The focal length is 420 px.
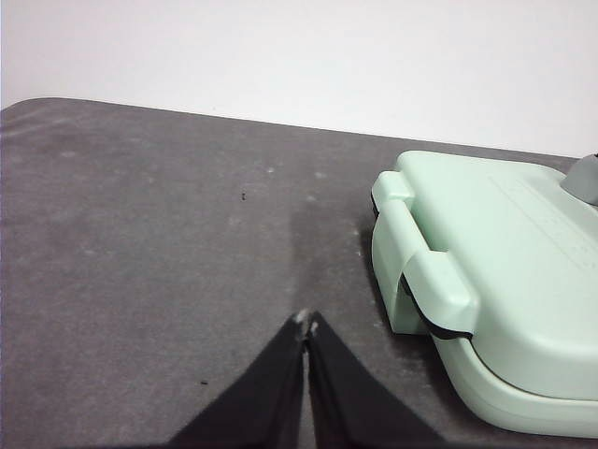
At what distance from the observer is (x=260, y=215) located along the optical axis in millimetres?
432

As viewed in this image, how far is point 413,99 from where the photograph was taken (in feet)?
2.31

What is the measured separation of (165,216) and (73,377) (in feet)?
0.62

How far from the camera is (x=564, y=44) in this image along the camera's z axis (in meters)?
0.67

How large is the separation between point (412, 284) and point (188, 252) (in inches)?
7.67

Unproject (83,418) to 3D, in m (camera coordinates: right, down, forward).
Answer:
(-0.117, 0.102, 0.223)

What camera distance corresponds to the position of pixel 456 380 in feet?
0.79

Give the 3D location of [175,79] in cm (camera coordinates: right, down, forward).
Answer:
(-20.5, -22.7, 66.8)

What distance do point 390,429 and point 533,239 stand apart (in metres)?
0.25

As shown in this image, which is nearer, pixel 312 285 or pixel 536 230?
pixel 536 230

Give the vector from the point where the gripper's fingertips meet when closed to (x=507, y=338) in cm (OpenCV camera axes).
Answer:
(9.6, 2.5, 8.2)

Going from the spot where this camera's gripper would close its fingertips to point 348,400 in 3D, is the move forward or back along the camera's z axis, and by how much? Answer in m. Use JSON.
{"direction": "back", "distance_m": 0.047}

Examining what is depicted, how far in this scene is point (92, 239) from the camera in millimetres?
359

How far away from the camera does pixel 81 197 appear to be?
16.33 inches

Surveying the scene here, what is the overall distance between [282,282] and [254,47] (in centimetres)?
44.6

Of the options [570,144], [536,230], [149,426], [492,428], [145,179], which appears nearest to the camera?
[149,426]

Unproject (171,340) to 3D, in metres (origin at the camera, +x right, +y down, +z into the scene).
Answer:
(-0.087, 0.075, 0.276)

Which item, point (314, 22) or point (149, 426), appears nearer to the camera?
point (149, 426)

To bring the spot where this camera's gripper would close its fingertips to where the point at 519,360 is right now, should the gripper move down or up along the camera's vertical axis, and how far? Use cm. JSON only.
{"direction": "down", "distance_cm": 3.5}

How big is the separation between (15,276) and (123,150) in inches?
10.12

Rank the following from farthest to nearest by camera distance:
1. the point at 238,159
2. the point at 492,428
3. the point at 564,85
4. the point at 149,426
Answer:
the point at 564,85 → the point at 238,159 → the point at 492,428 → the point at 149,426

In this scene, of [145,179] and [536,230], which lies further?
[145,179]

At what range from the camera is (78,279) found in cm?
31.4

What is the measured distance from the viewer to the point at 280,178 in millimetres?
520

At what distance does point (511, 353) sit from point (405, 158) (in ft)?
0.70

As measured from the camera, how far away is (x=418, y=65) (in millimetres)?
677

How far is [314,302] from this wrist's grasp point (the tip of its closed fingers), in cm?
20.6
